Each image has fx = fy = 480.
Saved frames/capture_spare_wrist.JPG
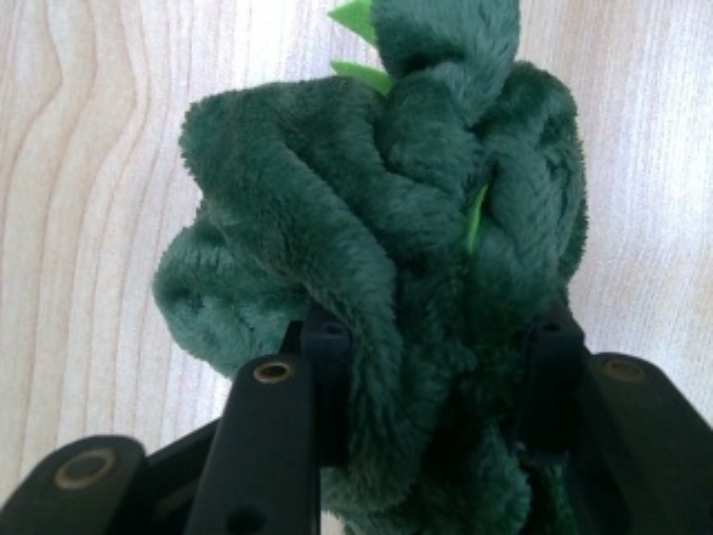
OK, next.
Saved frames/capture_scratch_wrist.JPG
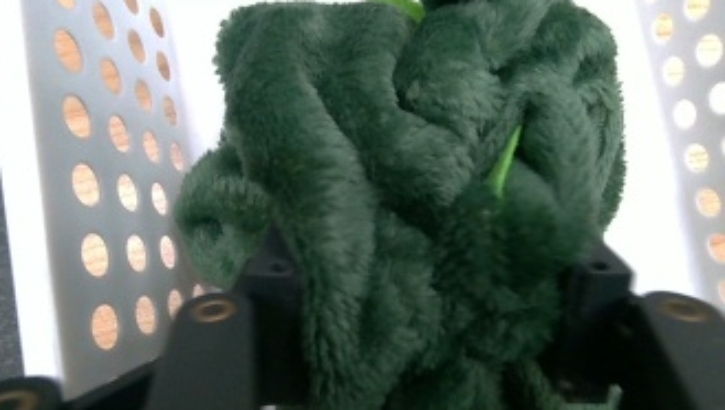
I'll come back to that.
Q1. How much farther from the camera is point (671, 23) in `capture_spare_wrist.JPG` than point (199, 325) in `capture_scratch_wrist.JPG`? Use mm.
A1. 94 mm

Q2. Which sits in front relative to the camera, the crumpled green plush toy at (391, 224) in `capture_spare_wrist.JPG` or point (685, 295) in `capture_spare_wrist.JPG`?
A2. the crumpled green plush toy at (391, 224) in `capture_spare_wrist.JPG`

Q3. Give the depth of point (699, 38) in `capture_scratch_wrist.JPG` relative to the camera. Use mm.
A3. approx. 134 mm

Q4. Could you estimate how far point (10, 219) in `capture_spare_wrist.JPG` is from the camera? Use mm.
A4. approx. 159 mm

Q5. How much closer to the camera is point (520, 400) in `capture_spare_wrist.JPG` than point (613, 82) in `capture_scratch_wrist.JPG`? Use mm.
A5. 37 mm

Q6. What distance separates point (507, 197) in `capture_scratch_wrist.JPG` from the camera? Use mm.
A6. approx. 73 mm

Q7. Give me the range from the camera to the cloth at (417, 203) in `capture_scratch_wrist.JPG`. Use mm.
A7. approx. 73 mm

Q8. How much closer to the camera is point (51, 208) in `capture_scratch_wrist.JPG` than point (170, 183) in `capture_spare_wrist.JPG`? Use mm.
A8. 74 mm

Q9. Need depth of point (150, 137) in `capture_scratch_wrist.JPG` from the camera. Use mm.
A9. approx. 131 mm

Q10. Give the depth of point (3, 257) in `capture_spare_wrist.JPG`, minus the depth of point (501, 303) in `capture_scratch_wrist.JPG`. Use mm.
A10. 88 mm

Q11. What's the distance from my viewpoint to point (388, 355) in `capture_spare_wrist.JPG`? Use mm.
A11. approx. 75 mm

